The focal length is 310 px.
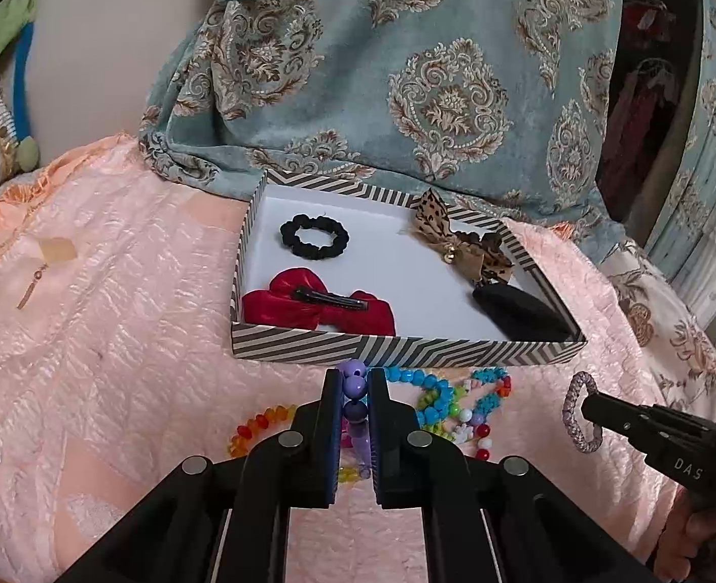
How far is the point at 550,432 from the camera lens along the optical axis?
0.656 ft

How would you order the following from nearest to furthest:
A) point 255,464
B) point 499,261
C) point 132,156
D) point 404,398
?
point 255,464 < point 404,398 < point 499,261 < point 132,156

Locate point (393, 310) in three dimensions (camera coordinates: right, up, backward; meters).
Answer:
(0.030, -0.016, -0.263)

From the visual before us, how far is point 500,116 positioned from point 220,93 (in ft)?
1.43

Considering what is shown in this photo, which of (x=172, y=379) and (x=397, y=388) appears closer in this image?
(x=172, y=379)

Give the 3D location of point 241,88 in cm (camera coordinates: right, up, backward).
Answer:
(-16.5, 29.0, -35.3)

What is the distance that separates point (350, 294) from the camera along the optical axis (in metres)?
0.26

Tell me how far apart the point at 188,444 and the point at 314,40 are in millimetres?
479

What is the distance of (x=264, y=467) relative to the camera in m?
0.06

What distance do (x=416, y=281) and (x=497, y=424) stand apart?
0.16 meters

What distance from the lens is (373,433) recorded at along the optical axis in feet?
0.28

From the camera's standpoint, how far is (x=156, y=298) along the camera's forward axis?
0.20 m

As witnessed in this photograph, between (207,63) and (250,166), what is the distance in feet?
0.57

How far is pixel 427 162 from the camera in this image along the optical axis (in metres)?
0.44

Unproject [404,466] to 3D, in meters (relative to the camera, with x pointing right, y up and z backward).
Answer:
(0.012, -0.046, -0.072)

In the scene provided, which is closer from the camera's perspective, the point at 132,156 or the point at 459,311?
the point at 459,311

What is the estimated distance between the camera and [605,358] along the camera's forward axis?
11.78 inches

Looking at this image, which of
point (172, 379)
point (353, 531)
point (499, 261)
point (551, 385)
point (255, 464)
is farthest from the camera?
point (499, 261)

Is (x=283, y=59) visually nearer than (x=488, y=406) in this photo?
No

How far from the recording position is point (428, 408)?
0.597 ft

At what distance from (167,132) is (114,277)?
281 mm

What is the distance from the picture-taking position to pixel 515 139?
0.44 meters

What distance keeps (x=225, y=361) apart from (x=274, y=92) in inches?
15.49
